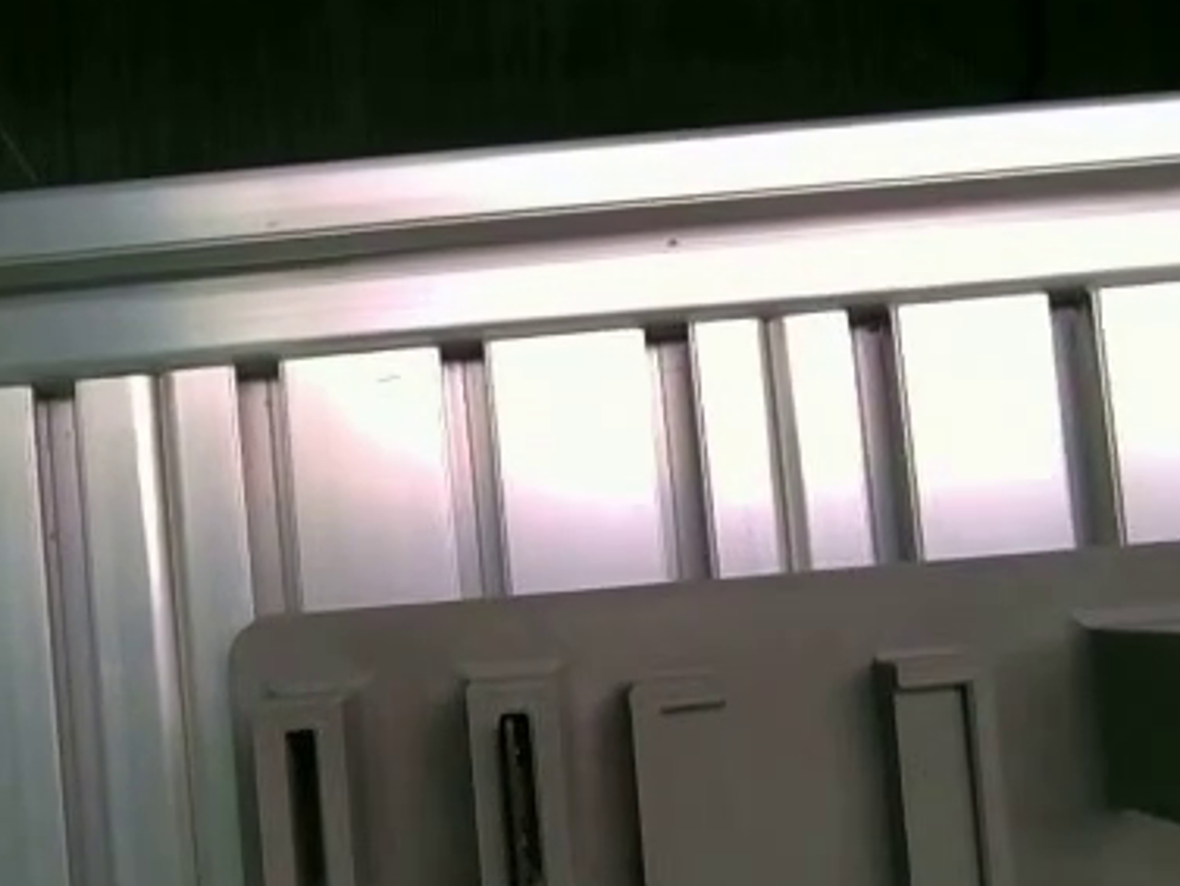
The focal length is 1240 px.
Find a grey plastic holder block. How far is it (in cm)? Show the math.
Location: (943, 734)
Edges: (893, 827), (1002, 816)
Size in pixels = √((1002 - 893)² + (827 - 816)²) = 110 px
True size ≈ 1.9 cm
Distance from the camera = focal length · true size / size in pixels = 1240 · 1.9 / 110 = 21.4 cm
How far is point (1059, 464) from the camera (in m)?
0.238
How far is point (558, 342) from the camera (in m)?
0.238
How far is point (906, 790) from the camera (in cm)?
22.1
